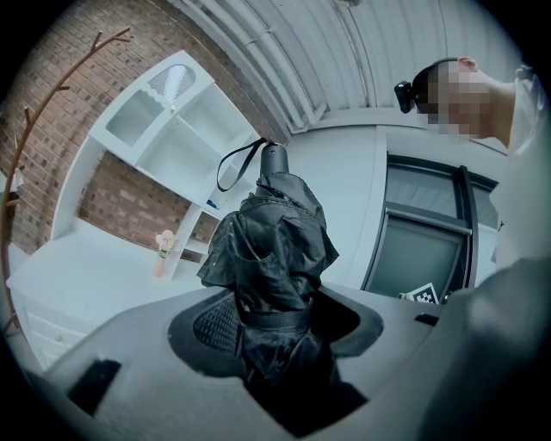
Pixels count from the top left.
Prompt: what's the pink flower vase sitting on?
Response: the white desk

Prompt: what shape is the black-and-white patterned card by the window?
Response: roughly square

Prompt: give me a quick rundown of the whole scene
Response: A folded black umbrella stands upright in the middle of the view, close to the camera, with dark gripper parts around its lower end. Behind it are a white desk with a shelf hutch, a brick-look wall and a branch-like coat stand on the left. On the right, a person in a light top with a device strapped to their head stands near a dark-framed window.

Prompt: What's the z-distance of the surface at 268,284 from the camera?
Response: Roughly 6.8 centimetres.

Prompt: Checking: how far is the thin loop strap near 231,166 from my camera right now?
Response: Roughly 78.1 centimetres.

